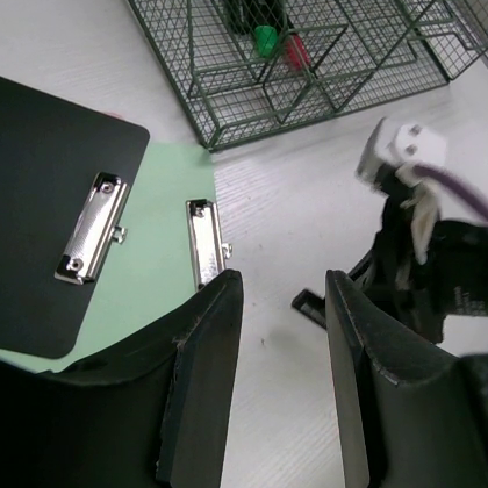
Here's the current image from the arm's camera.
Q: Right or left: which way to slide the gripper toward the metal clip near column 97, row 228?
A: Left, I think.
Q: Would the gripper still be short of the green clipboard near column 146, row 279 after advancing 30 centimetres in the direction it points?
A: no
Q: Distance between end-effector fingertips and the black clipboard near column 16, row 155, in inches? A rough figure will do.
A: 13 inches.
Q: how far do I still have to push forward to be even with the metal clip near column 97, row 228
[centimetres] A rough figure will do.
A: Estimated 16 centimetres.
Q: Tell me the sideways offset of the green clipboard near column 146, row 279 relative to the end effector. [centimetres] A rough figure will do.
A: My estimate is 12 centimetres left.
